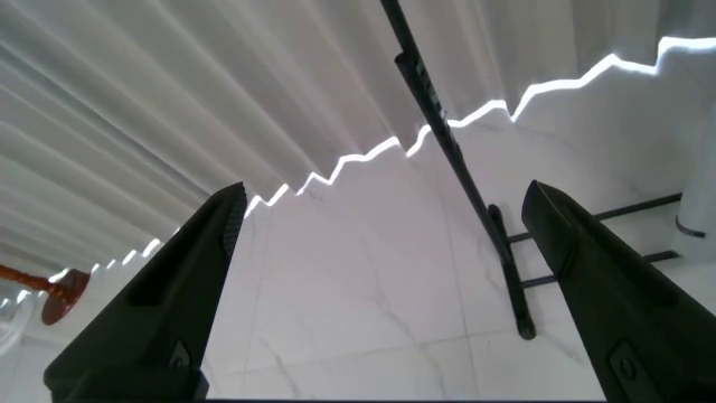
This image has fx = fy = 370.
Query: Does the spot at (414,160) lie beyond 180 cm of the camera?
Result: No.
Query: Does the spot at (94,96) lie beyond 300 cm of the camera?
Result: No.
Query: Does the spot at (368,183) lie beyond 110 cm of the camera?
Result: Yes.
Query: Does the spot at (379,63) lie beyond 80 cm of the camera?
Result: Yes.
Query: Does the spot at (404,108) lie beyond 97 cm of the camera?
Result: Yes.
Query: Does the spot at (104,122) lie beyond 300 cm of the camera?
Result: No.
